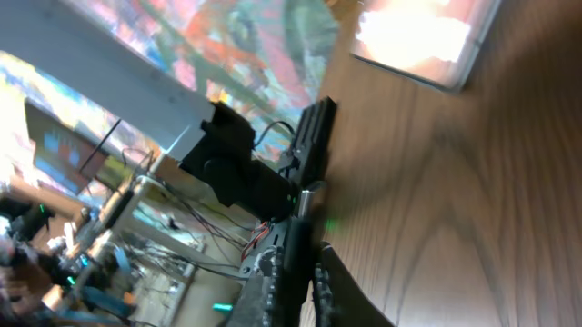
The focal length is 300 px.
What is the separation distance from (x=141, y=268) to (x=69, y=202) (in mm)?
1081

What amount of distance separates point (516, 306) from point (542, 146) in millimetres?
120

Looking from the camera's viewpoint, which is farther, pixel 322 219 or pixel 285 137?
pixel 285 137

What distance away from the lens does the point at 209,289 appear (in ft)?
7.199

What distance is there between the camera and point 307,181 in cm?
39.6

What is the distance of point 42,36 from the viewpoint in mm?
225

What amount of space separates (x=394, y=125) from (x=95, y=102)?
1.034ft

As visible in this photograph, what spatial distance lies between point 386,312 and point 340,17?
703mm

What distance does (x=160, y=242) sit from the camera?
5.092ft

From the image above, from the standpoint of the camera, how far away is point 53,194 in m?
3.216

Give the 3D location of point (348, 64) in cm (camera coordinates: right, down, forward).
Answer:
(11.3, -18.1, 54.8)

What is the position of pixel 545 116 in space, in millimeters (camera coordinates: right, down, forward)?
(203, -36, 231)

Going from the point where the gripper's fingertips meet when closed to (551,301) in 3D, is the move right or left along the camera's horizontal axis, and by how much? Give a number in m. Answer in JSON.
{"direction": "right", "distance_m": 0.153}

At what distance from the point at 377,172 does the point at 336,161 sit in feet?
0.258

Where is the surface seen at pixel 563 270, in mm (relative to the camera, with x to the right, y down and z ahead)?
(163, 64, 173)

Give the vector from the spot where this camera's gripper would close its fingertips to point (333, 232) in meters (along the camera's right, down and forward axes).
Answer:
(0.051, 0.045, 0.237)

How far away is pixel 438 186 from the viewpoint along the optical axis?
26.6 centimetres

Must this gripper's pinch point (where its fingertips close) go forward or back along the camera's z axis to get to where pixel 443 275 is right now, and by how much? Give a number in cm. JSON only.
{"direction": "forward", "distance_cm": 12.5}

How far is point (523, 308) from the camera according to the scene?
17.6cm

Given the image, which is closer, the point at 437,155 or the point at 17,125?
the point at 437,155

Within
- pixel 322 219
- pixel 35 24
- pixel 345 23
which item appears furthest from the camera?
pixel 345 23

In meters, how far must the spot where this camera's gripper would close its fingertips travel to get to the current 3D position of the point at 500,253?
0.183

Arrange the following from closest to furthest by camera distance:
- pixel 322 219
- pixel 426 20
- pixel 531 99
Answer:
pixel 426 20 → pixel 531 99 → pixel 322 219

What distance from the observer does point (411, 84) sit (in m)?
0.377

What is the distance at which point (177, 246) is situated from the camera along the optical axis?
160.1 centimetres

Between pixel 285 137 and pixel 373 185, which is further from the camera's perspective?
pixel 285 137

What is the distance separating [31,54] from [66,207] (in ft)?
12.361
